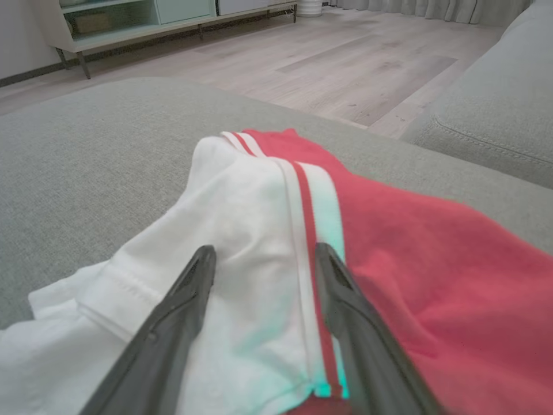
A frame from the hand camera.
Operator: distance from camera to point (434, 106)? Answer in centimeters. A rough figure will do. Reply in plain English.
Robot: The z-distance from the camera to point (434, 106) is 45 centimeters.
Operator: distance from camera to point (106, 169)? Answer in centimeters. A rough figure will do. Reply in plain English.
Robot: The z-distance from the camera to point (106, 169) is 22 centimeters.
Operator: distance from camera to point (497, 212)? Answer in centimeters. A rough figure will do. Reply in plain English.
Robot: The z-distance from the camera to point (497, 212) is 20 centimeters.
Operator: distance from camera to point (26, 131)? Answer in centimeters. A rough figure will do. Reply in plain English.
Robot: The z-distance from the camera to point (26, 131) is 29 centimeters.
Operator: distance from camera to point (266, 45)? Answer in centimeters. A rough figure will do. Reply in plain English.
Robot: The z-distance from the camera to point (266, 45) is 206 centimeters.
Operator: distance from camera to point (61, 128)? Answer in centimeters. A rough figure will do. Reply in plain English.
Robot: The z-distance from the camera to point (61, 128) is 29 centimeters.
